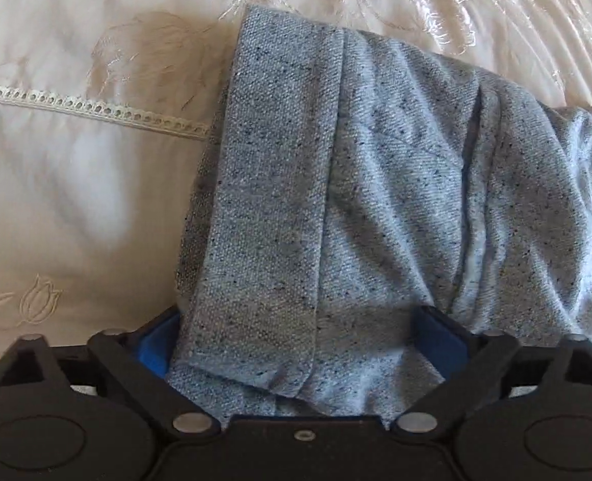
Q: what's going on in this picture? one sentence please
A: a black gripper with blue pads is at a speckled grey-blue piece of fabric, maybe a garment, lying on a cream embroidered cover.
Q: Okay, the spot at pixel (224, 11) versus the cream embroidered bedspread near (48, 145): which one's closer to the camera?
A: the cream embroidered bedspread near (48, 145)
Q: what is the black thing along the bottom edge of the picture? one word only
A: gripper
Q: For the spot at pixel (391, 76) and the spot at pixel (45, 375), which is farther from the camera?
A: the spot at pixel (391, 76)
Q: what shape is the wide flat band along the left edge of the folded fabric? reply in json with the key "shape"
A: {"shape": "rectangular"}
